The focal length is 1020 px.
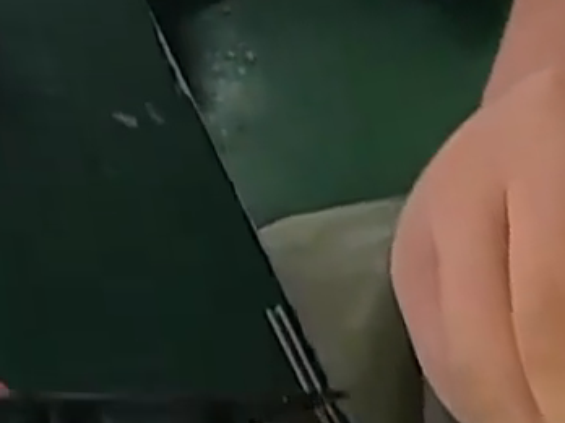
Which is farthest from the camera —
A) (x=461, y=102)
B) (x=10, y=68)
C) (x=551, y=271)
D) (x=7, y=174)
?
(x=461, y=102)

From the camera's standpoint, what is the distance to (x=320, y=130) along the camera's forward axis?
138.8cm

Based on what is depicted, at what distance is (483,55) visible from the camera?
4.700ft

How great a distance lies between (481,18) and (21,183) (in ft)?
3.974

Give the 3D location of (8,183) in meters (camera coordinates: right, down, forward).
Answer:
(-0.087, -0.009, 0.319)

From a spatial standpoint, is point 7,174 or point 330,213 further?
point 330,213

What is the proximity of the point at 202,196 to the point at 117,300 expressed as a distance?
46 millimetres

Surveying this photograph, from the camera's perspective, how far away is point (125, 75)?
1.175 ft

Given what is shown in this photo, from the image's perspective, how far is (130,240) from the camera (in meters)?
0.315

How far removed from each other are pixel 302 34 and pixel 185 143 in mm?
1134

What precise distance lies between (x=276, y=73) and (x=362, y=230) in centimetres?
97.5

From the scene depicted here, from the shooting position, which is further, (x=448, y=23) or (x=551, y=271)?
(x=448, y=23)

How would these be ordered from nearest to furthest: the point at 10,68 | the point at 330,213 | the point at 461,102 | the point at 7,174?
1. the point at 7,174
2. the point at 10,68
3. the point at 330,213
4. the point at 461,102

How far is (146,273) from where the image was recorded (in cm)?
30.7

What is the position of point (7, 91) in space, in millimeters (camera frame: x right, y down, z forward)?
(-96, -42, 349)

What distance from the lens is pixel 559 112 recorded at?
0.179 metres

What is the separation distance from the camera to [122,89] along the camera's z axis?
0.353 m

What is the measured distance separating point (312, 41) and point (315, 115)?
0.119 meters

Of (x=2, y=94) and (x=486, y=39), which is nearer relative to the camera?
(x=2, y=94)

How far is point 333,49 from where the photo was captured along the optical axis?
1.443m

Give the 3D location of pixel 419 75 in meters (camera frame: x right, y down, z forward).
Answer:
(0.188, -0.187, 1.420)

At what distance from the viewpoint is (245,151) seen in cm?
135.0

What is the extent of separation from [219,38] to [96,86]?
1.109m
